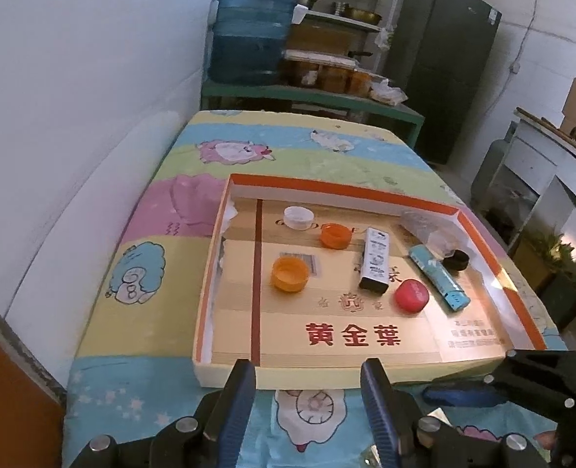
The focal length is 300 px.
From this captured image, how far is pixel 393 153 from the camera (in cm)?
59.1

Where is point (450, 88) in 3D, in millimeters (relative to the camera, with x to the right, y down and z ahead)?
(1131, -1118, 1783)

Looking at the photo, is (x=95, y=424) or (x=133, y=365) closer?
(x=95, y=424)

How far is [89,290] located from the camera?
20.6 centimetres

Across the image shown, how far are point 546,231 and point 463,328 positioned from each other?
4.643 feet

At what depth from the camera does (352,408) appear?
16.9 centimetres

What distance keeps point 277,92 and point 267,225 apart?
2.598 ft

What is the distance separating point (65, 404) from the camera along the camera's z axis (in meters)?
0.136

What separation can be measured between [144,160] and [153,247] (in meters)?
0.158

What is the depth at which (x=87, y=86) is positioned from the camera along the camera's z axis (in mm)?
180

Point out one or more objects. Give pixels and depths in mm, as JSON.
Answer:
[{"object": "light-blue flat bar", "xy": [438, 277], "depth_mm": 269}, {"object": "black-and-white box", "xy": [376, 259], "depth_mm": 266}, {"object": "black cap", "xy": [457, 261], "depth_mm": 292}, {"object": "white cap", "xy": [299, 217], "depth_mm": 309}, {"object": "red cap", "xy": [410, 294], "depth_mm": 242}, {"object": "shallow cardboard tray", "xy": [281, 338], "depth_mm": 206}]

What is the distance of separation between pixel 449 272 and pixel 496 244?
0.165 m

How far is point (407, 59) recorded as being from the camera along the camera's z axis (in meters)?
1.712

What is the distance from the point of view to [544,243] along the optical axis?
1.049m

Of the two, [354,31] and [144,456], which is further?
[354,31]

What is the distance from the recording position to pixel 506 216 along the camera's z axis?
1.324 m

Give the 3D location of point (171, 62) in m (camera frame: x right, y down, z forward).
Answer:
(-0.201, -0.304, 0.433)

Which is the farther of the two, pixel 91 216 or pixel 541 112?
pixel 541 112
